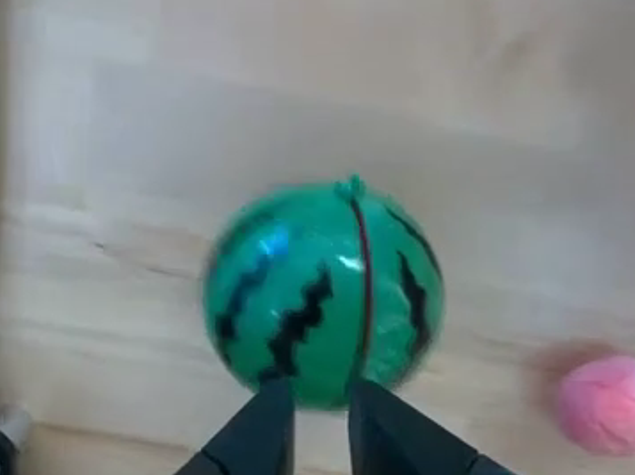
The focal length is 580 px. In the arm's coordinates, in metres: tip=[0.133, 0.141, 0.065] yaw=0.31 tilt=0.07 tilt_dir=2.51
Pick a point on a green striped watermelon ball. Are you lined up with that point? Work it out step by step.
Green striped watermelon ball: at (326, 294)
Spot straight below the gripper: (326, 357)
Offset right in the picture ≈ 0.000 m
Offset up in the picture ≈ 0.016 m
Picture right, in the arm's axes = (cos(yaw), sin(yaw)) = (cos(0.31), sin(0.31)) = (0.952, 0.305)
Picture up, in the arm's axes = (-sin(yaw), cos(yaw)) = (-0.305, 0.952)
Move = offset right · picture right + offset up · picture up = 0.000 · (0.952, 0.305) + 0.016 · (-0.305, 0.952) = (-0.005, 0.015) m
New position = tip + move = (0.133, 0.141) + (-0.005, 0.015) = (0.128, 0.156) m
Length of the move = √((-0.005)² + 0.015²) = 0.016 m
Lined up (within 0.02 m)? 0.016 < 0.02, so yes
